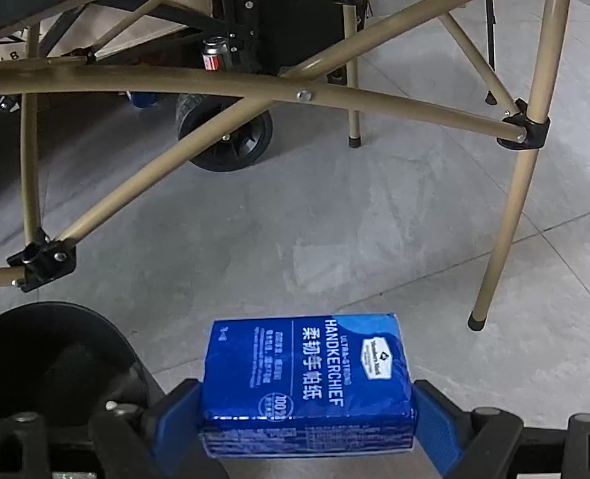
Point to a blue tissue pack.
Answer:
(306, 378)

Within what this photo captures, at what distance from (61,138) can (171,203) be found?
46.6 centimetres

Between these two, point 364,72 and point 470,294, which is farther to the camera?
point 364,72

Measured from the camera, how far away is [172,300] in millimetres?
644

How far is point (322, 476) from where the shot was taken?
45.9 centimetres

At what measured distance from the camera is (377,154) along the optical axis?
0.82m

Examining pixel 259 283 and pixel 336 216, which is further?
pixel 336 216

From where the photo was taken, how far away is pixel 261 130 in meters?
0.78

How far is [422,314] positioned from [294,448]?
0.49 m

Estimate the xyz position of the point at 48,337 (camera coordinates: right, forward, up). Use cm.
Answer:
(-20.6, 33.5, -7.7)

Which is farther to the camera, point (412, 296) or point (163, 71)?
point (412, 296)

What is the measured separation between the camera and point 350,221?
71.6 centimetres

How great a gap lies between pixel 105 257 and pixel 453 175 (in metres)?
0.61

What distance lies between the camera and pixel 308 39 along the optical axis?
2.779 feet

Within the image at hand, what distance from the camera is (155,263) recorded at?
69.6cm

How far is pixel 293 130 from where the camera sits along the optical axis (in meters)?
0.90

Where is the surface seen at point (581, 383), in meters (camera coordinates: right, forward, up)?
(0.372, 0.487, -0.180)

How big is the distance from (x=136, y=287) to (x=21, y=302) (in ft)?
0.74
